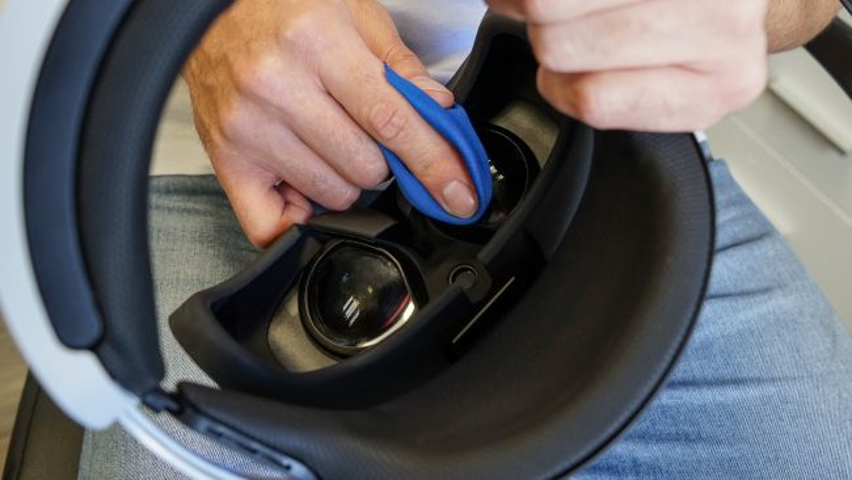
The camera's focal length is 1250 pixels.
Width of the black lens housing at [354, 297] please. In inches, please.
1.9 inches
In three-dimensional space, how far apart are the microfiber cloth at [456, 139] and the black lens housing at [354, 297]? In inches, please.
3.2 inches
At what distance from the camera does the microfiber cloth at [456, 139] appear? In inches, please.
21.0 inches
